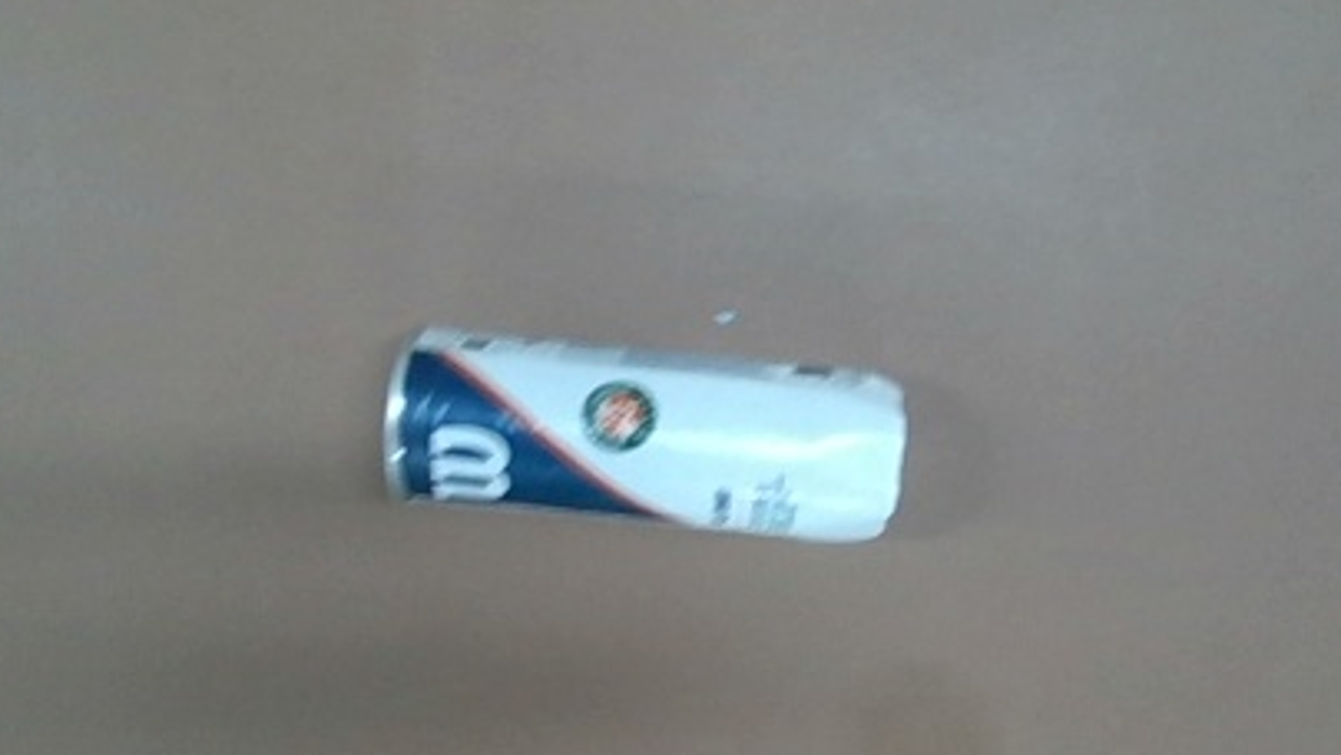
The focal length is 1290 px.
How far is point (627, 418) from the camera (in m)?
0.522
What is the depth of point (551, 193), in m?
0.574
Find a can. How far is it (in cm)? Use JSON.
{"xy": [667, 438], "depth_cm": 52.2}
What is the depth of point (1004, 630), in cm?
61.5
